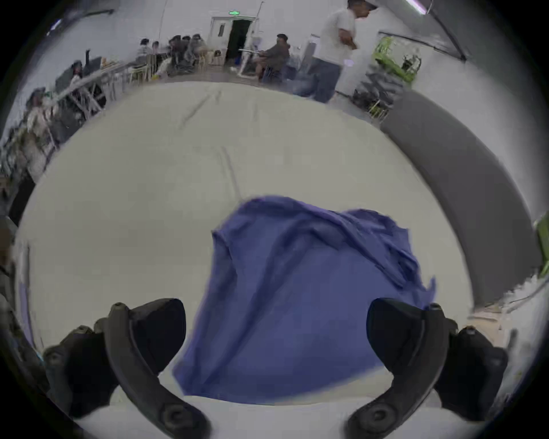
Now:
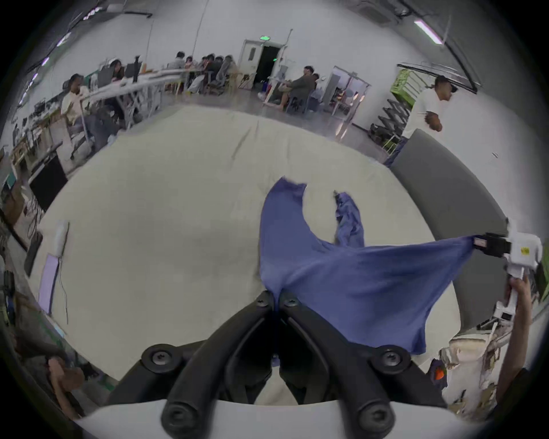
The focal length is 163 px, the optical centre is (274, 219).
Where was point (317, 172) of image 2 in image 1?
[294, 132]
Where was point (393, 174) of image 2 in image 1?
[385, 136]
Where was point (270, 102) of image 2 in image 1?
[244, 74]
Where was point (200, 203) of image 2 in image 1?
[133, 192]
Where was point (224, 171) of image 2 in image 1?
[168, 145]
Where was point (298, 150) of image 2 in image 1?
[268, 110]
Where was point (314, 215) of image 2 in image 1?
[291, 185]
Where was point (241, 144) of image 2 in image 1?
[195, 111]
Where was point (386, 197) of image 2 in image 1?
[380, 159]
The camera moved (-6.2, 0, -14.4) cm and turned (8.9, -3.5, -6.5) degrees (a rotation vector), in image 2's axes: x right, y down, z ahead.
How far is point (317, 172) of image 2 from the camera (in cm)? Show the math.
Match in image 1: (294, 132)
Lens distortion: too large to triangulate
Estimated depth ≈ 70.0 cm
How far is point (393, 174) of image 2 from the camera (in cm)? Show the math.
Match in image 1: (385, 136)
Lens distortion: too large to triangulate
Estimated depth ≈ 117.8 cm
